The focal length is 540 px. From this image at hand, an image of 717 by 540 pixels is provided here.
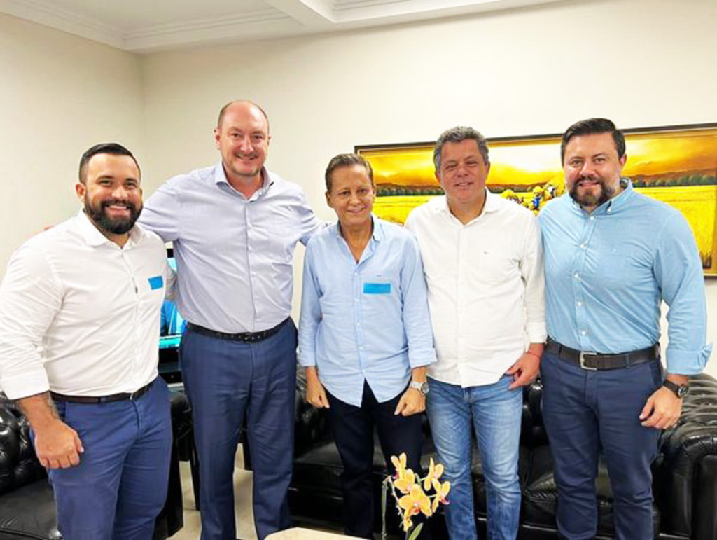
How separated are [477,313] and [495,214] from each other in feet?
1.18

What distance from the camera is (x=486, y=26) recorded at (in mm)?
3312

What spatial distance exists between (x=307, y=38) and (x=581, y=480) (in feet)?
10.3

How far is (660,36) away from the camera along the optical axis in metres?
3.00

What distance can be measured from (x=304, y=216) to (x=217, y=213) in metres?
0.39

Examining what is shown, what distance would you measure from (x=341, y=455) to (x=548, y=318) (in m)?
0.94

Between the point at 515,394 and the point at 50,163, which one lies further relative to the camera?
the point at 50,163

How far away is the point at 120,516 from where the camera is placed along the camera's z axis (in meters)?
1.89

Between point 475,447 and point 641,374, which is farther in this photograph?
point 475,447

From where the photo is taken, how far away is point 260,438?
2.13 m

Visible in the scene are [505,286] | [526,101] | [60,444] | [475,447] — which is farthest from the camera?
[526,101]

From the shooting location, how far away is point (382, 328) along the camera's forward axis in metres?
1.93

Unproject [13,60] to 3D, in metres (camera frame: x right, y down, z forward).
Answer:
(-2.03, -1.23, 3.17)

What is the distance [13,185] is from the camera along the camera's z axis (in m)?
3.20

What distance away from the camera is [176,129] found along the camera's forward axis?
4.15m

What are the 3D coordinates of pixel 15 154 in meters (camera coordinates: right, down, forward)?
(-2.04, -0.69, 3.20)

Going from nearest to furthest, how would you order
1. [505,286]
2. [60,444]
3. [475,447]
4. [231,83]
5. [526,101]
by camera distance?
[60,444], [505,286], [475,447], [526,101], [231,83]

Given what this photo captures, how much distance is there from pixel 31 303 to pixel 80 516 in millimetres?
694

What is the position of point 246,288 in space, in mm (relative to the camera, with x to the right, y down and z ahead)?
(-426, 72, 2043)

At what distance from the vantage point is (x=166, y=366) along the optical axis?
3.28 metres

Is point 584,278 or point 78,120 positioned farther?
point 78,120

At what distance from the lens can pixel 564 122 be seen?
10.6 feet

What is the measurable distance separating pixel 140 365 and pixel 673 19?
3.21 m
